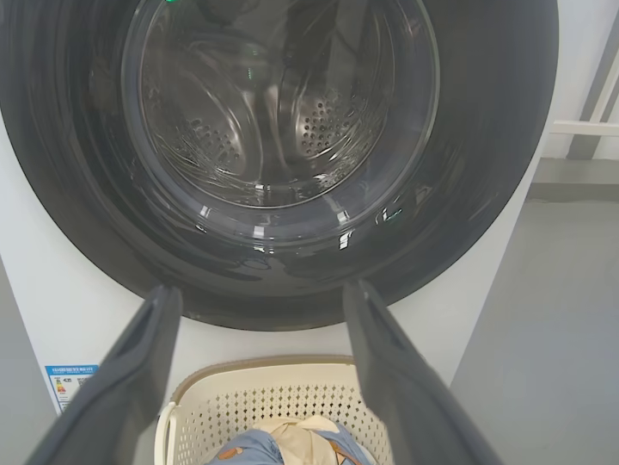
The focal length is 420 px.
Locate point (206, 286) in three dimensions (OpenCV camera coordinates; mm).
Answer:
(-108, 56, 434)

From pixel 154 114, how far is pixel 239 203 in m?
0.132

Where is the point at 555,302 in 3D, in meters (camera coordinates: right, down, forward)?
(0.508, 0.146, 0.931)

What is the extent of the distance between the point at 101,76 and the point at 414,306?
434mm

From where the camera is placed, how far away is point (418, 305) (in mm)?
549

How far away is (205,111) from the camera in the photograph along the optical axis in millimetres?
416

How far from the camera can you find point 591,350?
81.4 cm

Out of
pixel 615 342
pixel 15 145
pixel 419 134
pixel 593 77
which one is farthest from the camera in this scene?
pixel 593 77

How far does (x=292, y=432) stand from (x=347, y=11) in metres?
0.464

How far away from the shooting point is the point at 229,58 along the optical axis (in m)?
0.394

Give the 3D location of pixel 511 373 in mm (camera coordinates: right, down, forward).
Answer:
(330, 233, 740)

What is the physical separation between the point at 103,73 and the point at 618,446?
31.94 inches

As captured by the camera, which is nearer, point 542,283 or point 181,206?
point 181,206

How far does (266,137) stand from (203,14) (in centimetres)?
13.7

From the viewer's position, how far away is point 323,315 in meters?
0.467

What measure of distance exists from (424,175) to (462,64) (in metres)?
0.107

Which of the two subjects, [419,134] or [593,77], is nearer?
[419,134]

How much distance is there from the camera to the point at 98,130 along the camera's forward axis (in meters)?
0.353

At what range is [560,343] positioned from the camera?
2.693 ft

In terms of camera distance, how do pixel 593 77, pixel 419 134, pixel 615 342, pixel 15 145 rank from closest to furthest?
pixel 15 145, pixel 419 134, pixel 615 342, pixel 593 77

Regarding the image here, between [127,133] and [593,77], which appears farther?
[593,77]

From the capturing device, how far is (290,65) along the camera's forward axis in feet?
1.357

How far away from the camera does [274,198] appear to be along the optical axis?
48.0cm
